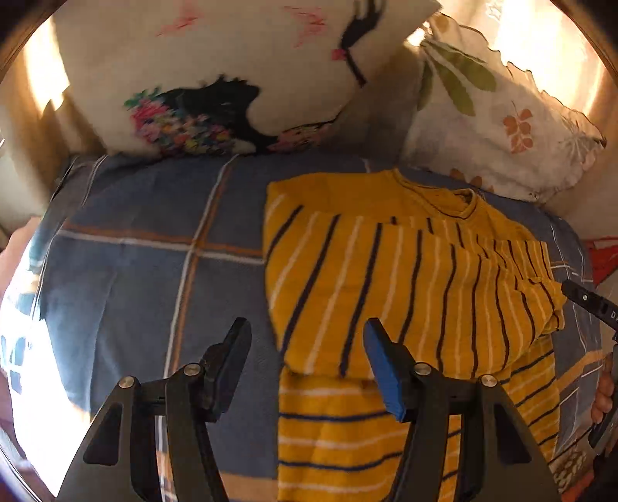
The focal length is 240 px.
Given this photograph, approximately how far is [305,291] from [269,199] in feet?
0.322

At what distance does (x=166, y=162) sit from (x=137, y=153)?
0.188 ft

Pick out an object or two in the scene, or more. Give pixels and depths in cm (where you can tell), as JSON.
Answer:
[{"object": "blue checked bedspread", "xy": [147, 270], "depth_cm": 18.9}, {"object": "cat-print pillow", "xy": [216, 77], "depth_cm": 15.1}, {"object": "leaf-print pillow", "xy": [502, 128]}]

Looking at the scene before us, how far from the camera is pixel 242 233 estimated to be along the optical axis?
0.221 metres

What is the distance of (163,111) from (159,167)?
8.2cm

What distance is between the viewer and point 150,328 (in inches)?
6.58

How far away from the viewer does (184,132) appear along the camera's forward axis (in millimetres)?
211

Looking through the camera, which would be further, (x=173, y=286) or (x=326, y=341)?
(x=173, y=286)

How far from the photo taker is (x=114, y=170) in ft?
0.742

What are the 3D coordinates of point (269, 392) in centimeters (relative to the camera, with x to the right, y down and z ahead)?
(-2.9, 10.0, 15.8)

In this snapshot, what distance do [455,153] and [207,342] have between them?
0.383 metres

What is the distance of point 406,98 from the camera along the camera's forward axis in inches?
9.33

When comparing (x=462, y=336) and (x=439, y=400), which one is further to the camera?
(x=462, y=336)

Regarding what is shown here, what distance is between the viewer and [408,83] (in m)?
0.216

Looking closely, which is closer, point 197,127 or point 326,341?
point 326,341

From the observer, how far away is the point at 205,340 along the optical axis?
0.171 meters

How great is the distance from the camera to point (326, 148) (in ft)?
1.174

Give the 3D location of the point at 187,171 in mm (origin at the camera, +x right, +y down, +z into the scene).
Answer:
(-143, -106, 244)
